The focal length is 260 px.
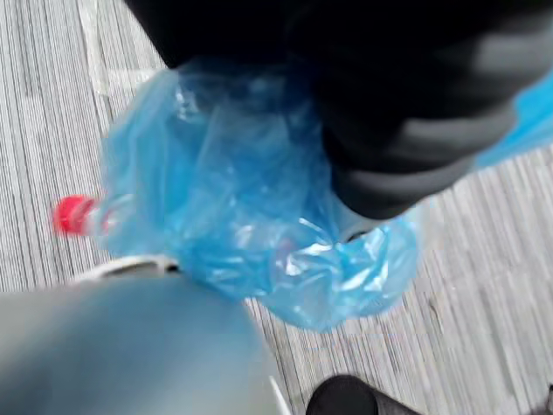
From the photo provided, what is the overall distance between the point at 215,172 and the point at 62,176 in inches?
21.45

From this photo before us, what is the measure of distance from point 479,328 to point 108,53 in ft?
3.73

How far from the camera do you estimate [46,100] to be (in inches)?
19.39

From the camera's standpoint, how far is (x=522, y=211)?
0.89m

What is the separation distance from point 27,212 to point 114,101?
24.8 cm

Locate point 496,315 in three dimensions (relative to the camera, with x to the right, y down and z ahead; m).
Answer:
(0.659, 0.324, 0.759)

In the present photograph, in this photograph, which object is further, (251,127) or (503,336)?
(503,336)

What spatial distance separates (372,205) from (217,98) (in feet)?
0.15

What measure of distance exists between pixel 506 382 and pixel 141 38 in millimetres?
1287

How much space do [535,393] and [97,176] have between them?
4.311 ft

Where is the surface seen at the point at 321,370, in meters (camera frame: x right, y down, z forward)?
(0.098, 0.354, 0.562)

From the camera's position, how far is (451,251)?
2.455 feet

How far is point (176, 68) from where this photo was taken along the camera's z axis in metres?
0.07

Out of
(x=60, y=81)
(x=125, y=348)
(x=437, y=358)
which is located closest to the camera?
(x=125, y=348)

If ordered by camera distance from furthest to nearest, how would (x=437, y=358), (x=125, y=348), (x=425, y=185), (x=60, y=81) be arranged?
(x=437, y=358), (x=60, y=81), (x=125, y=348), (x=425, y=185)

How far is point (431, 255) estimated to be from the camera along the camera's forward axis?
2.367 ft

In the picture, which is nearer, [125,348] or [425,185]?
[425,185]

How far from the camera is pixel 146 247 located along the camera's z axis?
89 millimetres

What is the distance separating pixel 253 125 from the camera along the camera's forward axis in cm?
6.6

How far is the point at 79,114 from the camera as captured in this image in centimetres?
50.5

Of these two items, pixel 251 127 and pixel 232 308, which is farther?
pixel 232 308

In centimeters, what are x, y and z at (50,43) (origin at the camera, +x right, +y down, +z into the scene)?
(-42.4, -30.7, 51.1)

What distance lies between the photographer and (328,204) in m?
0.07
